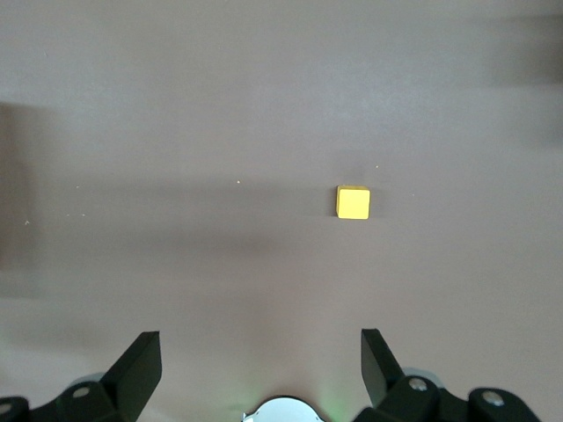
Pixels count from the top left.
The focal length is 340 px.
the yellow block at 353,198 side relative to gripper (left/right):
Right
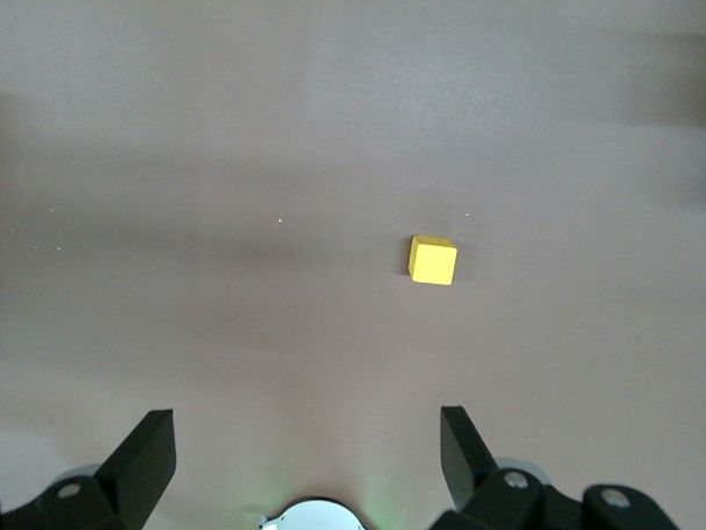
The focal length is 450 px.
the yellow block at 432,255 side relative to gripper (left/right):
Right
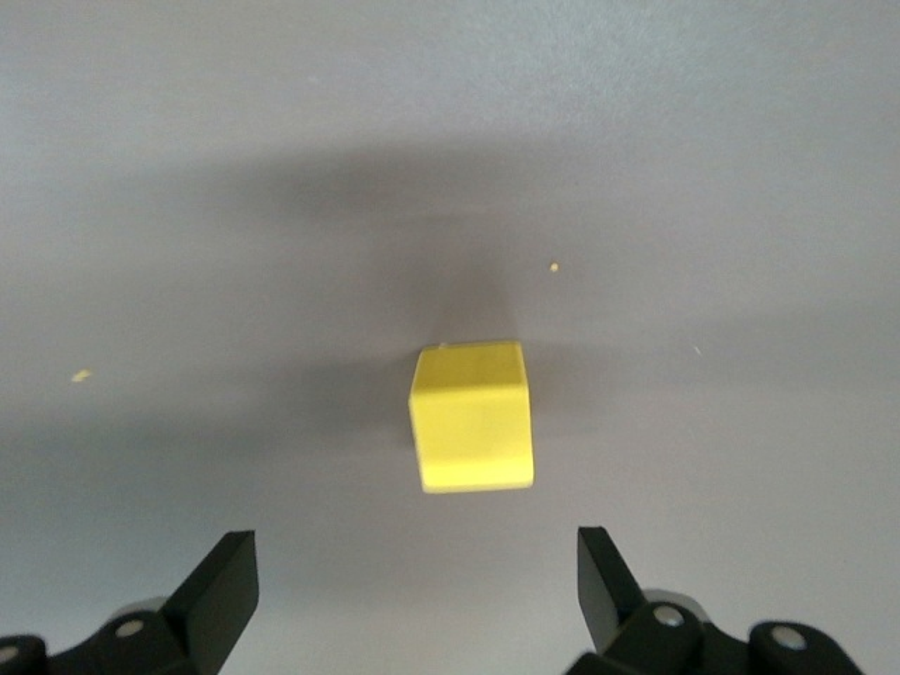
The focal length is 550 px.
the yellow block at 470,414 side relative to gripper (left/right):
Right
